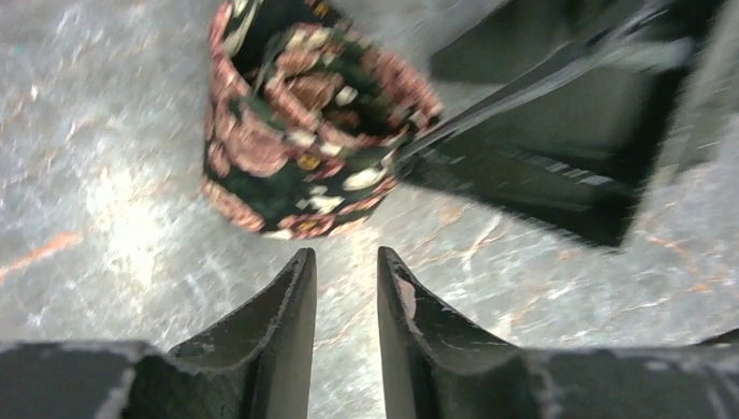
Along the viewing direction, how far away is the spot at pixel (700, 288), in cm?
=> 33.4 cm.
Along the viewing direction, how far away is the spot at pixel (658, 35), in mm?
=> I'd estimate 110 mm.
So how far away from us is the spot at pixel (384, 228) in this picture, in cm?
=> I'd say 25.0 cm.
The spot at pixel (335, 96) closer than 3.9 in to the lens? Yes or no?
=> No
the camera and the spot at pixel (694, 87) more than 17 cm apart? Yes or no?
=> No
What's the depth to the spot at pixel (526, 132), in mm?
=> It's 147 mm away.
